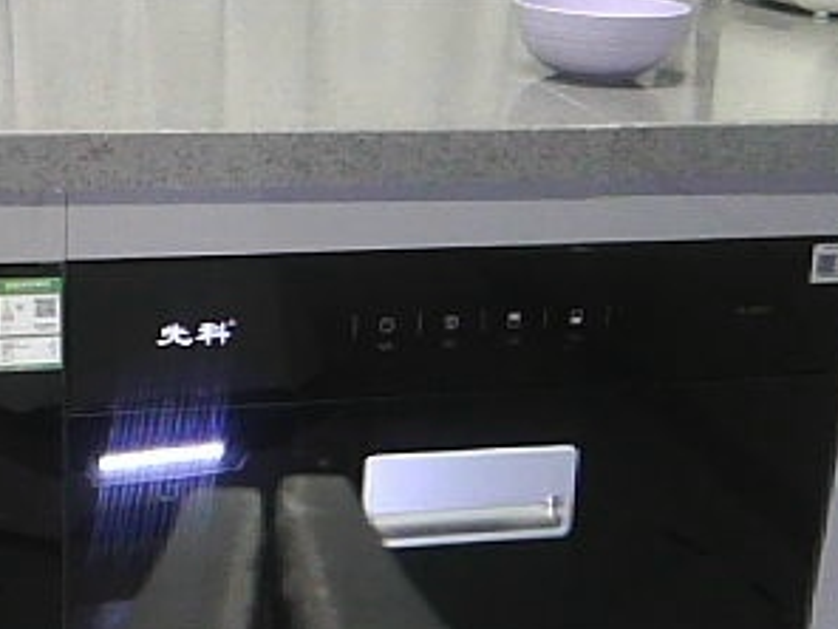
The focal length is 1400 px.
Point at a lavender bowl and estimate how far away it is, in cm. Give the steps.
Pixel: (595, 35)
Edge pixels: (523, 31), (681, 40)
Size in pixels = √((681 - 523)² + (40 - 31)²) = 158 px
Physical size ≈ 11.7 cm
Distance = focal length · physical size / size in pixels = 1400 · 11.7 / 158 = 103.7 cm
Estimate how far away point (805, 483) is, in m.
1.088
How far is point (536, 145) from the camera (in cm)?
93.9
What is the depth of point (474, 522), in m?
1.039
